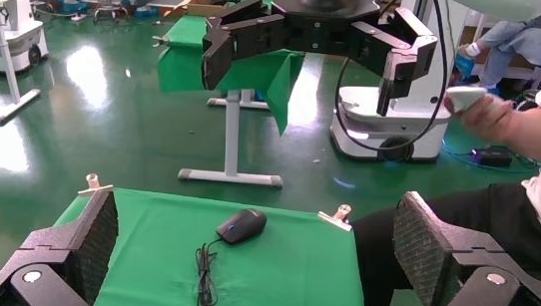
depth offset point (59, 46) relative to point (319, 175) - 1.46 m
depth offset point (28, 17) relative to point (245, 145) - 0.78 m
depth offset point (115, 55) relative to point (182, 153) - 1.29 m
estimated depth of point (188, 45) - 1.64 m
